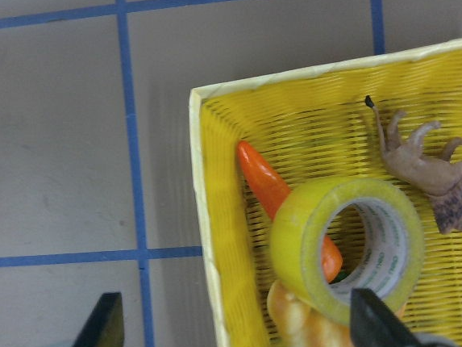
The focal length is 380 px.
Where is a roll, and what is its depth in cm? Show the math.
Location: (388, 269)
Opposite edges: (270, 251), (423, 251)
Size in pixels = 423 - 270 = 153 px
Physical size ~ 11.9 cm
Depth = focal length * physical size / size in pixels = 380 * 11.9 / 153 = 29.6 cm
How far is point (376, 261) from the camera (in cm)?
31.9
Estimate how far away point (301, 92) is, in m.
0.311
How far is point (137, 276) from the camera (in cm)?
37.3
